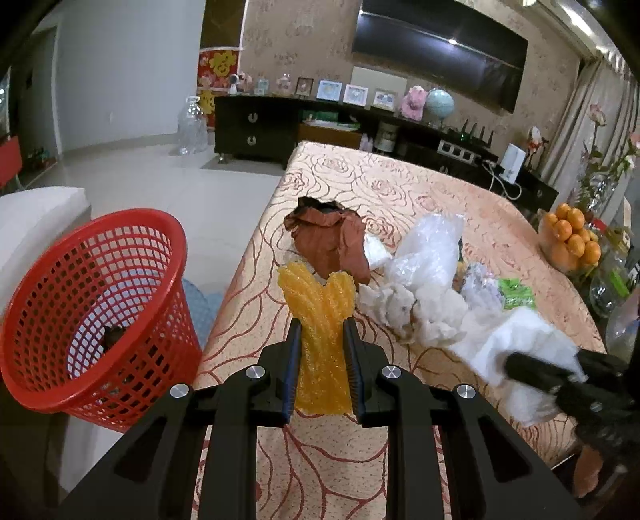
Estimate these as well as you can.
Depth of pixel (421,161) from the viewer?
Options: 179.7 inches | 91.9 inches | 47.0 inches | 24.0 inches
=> 47.0 inches
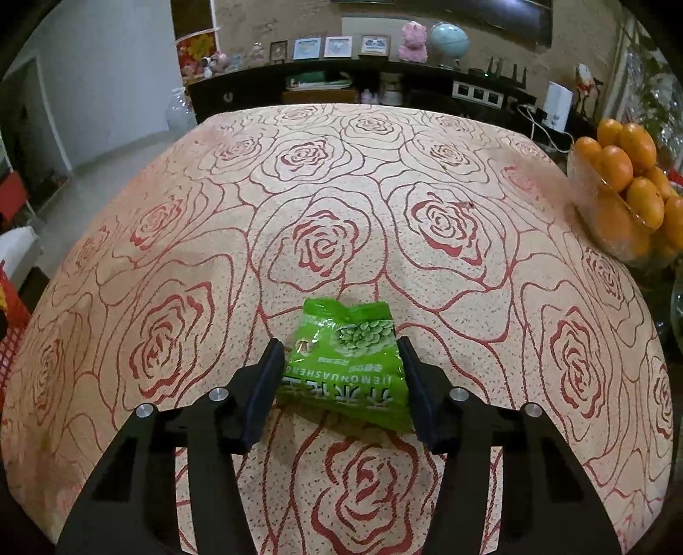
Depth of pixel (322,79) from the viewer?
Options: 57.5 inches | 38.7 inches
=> 38.7 inches
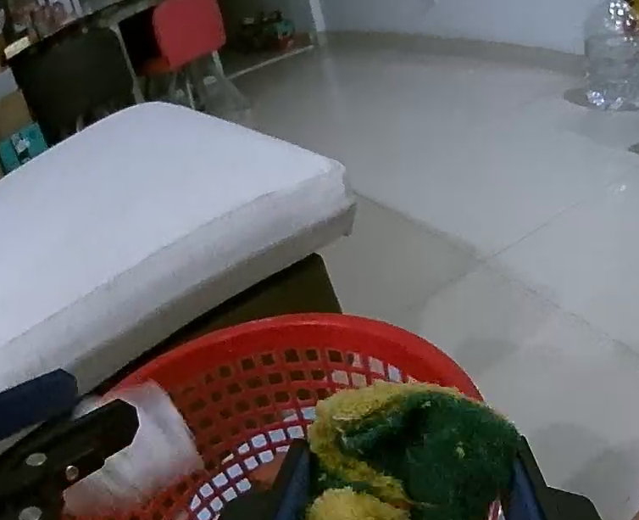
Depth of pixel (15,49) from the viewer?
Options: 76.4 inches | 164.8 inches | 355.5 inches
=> 76.4 inches
